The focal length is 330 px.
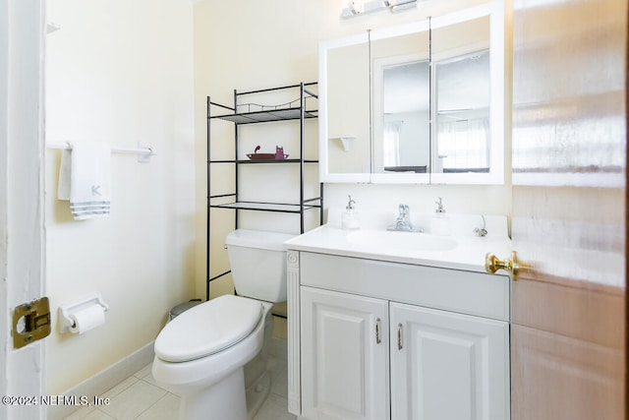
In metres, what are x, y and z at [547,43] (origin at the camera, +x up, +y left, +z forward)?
(0.21, -0.30, 0.42)

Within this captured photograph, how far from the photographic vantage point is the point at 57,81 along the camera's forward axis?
4.89ft

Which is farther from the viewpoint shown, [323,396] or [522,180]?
[323,396]

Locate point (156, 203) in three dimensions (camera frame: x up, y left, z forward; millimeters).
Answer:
(42, 966, 2014)

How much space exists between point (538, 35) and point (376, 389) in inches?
48.0

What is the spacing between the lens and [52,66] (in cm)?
147

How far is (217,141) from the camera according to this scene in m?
2.18

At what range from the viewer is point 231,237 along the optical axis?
71.7 inches

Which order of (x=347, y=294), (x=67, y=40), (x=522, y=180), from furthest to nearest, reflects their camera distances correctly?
(x=67, y=40) → (x=347, y=294) → (x=522, y=180)

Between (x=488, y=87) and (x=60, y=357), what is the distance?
2.32m

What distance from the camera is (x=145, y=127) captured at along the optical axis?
75.8 inches

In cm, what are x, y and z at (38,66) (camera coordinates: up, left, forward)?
(19, 37, 44)

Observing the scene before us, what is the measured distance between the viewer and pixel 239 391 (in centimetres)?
151

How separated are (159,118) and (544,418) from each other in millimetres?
2177

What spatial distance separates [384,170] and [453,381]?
961mm

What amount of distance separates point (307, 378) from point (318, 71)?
150 centimetres

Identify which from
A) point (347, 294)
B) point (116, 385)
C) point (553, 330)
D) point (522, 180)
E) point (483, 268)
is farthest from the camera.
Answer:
point (116, 385)

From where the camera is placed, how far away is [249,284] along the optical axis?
1.78 meters

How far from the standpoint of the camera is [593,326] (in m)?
0.28

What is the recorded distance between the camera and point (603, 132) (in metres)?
0.25

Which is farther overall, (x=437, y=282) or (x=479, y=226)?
(x=479, y=226)

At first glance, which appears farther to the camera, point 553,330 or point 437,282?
point 437,282

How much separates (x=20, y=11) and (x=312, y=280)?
1150mm
